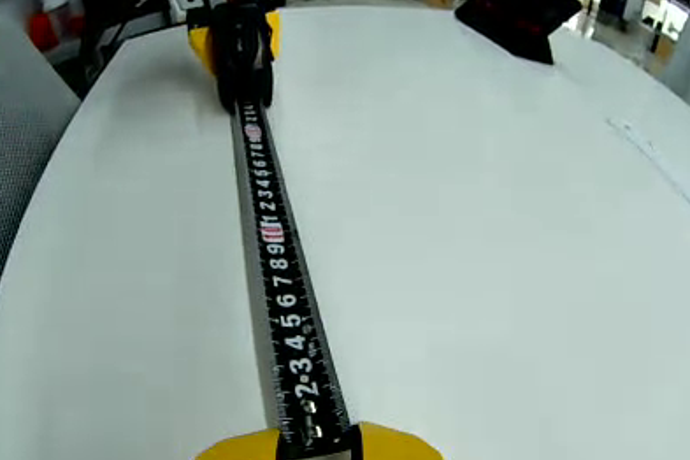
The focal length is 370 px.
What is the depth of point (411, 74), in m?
0.327
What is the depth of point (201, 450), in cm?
12.0
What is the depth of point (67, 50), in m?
0.832
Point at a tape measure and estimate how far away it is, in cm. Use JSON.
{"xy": [304, 380], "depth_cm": 12.6}
